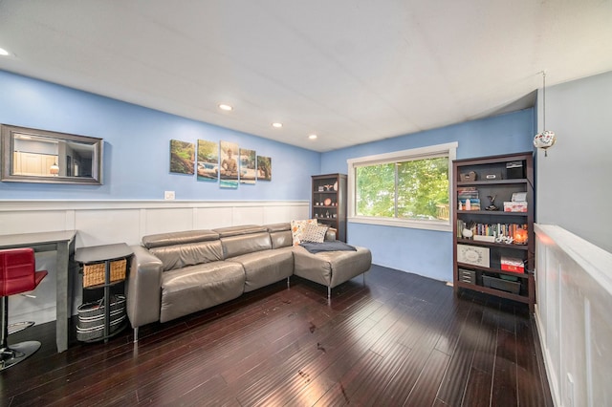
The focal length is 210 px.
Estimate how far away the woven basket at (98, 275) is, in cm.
187.9
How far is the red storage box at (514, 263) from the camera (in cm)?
255.9
